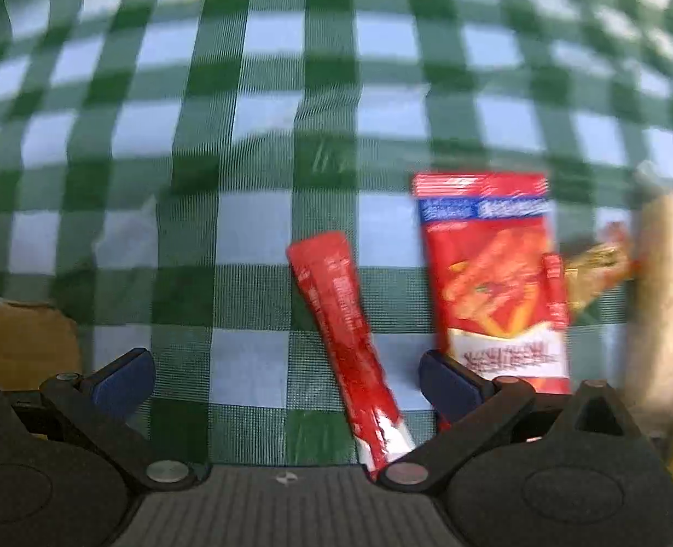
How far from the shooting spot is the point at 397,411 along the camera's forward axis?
0.151 metres

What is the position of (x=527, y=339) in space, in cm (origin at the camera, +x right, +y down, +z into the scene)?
(7.9, 2.8, 15.3)

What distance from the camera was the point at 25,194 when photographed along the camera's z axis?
16.5 cm

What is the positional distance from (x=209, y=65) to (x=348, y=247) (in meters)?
0.118

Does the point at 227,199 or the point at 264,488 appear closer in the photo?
the point at 264,488

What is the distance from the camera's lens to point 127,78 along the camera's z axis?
0.584 feet

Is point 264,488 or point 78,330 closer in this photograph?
point 264,488

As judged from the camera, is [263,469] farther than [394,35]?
No

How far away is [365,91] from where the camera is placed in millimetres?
178

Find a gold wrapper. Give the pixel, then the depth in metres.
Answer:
(594, 266), 0.161 metres

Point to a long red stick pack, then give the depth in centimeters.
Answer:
(345, 343), 15.5 centimeters

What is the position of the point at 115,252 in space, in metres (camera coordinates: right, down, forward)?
(-0.098, -0.009, 0.161)

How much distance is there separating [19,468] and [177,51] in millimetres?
206

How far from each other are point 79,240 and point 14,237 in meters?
0.045

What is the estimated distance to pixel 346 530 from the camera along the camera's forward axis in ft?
0.160

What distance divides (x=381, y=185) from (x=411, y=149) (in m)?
0.023

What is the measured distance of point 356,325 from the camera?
156mm

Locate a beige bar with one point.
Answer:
(665, 305)

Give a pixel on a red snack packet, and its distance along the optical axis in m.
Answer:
(498, 272), 0.158 m

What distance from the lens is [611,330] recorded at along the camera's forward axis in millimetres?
162

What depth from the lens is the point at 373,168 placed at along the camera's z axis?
0.170m
